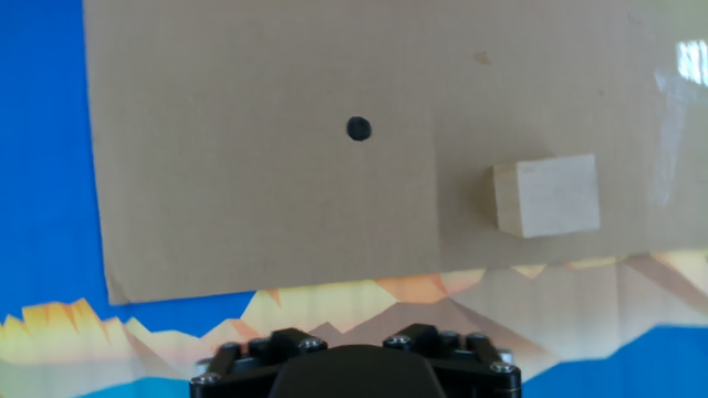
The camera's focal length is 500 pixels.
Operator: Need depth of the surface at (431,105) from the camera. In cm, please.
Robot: Estimated at 44.1 centimeters.
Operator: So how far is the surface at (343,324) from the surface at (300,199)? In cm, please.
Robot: I'd say 11.9 centimeters.
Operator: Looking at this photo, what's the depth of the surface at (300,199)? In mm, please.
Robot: The depth is 441 millimeters.
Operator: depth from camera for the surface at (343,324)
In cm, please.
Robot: Maybe 45.0 centimeters.
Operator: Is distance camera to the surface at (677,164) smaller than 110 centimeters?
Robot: Yes
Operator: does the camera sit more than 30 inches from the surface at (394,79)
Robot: No
